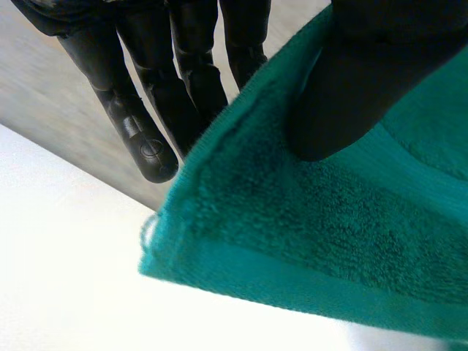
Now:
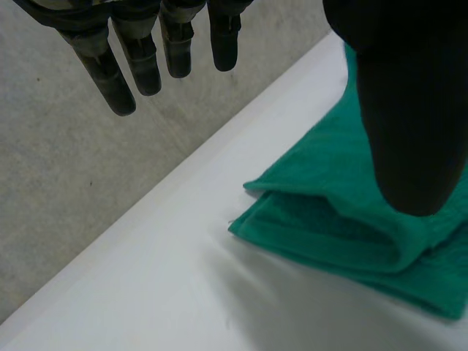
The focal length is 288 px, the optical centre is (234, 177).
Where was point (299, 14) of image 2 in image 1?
out of view
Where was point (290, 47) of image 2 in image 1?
out of view
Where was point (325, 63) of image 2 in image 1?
out of view
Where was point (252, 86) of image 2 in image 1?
out of view
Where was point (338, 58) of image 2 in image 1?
out of view
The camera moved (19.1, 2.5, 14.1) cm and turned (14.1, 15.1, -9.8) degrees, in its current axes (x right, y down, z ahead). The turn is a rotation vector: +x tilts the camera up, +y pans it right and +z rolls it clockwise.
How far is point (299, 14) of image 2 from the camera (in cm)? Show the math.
In image 1: out of view, so can't triangulate
Estimated depth ~ 79.2 cm
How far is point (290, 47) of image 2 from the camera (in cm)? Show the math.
In image 1: out of view, so can't triangulate
Estimated depth ~ 79.4 cm
